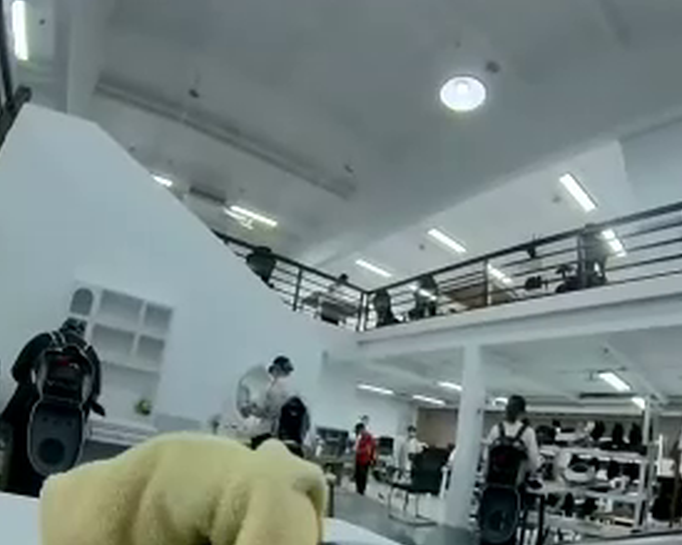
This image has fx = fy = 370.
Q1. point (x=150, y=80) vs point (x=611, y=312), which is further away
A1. point (x=150, y=80)

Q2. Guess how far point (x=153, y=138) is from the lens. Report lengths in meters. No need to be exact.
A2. roughly 6.9 m

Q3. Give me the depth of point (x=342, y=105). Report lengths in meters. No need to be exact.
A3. roughly 6.2 m

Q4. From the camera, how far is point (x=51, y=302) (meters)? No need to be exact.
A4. roughly 2.7 m

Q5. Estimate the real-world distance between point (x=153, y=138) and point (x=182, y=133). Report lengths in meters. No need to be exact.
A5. roughly 0.7 m

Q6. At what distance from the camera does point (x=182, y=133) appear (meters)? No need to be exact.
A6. roughly 6.8 m

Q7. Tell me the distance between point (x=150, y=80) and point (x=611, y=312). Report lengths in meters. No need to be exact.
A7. roughly 7.3 m

